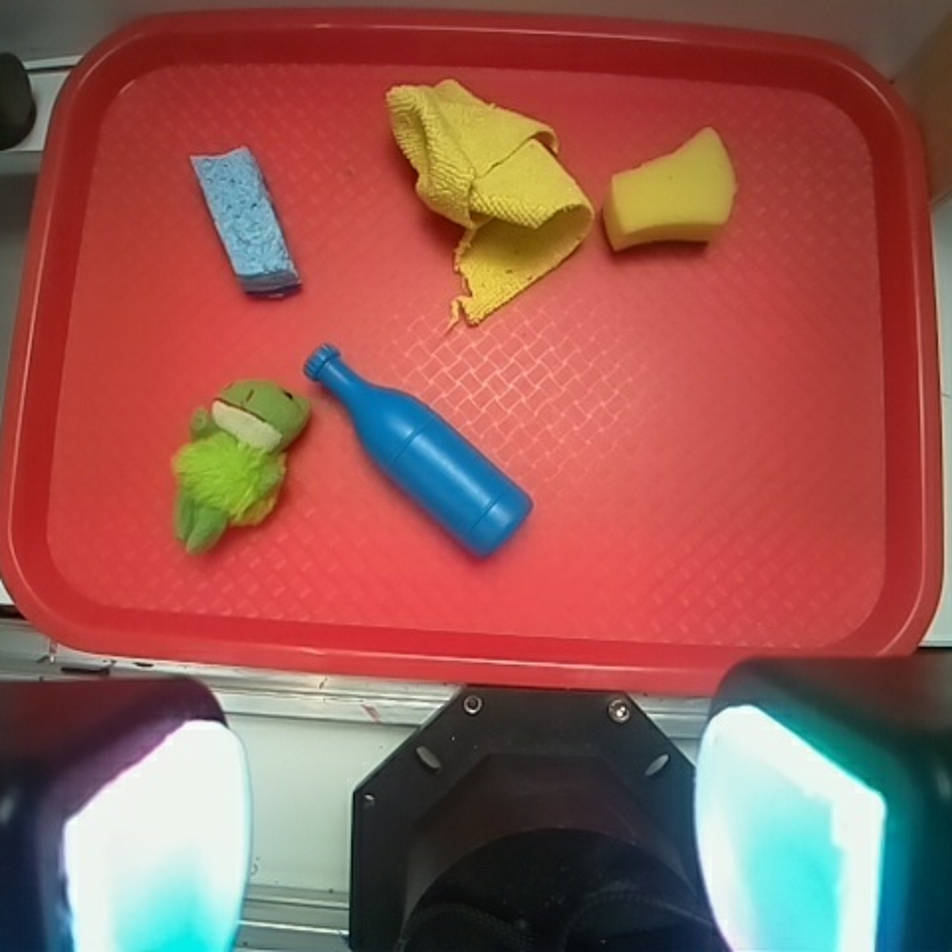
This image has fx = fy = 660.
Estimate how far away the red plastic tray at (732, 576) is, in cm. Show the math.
Physical size ≈ 42.7 cm
Opposite edges: (17, 324), (936, 372)
Size in the image = sqrt((936 - 17)^2 + (372 - 324)^2) = 920 px
Depth = focal length * physical size / size in the image = 660 * 42.7 / 920 = 30.6 cm
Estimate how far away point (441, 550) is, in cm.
29.8
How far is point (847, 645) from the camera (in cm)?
28.7
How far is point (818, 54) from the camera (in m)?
0.30
